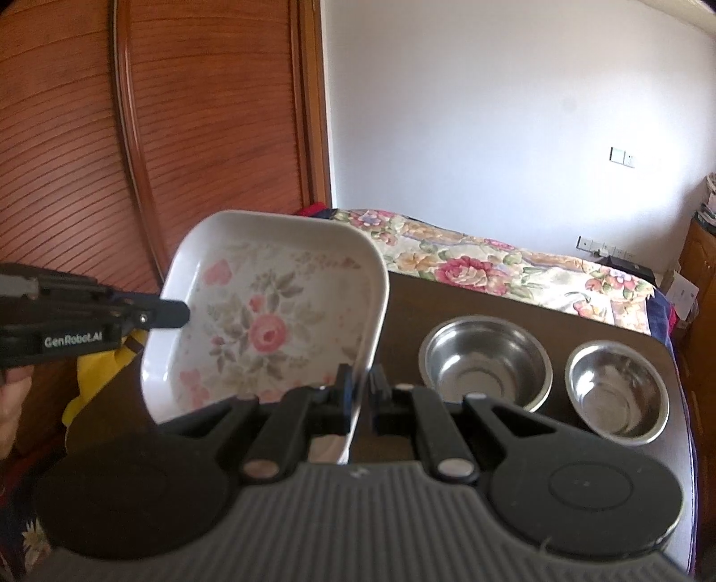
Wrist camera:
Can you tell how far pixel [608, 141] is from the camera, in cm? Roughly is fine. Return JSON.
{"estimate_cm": 132}

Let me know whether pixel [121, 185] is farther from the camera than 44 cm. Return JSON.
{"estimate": true}

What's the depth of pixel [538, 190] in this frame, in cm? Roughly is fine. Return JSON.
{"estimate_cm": 172}

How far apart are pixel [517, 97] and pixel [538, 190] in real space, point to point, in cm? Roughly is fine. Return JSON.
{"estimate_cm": 58}

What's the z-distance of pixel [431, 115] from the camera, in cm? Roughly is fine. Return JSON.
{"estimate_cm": 179}

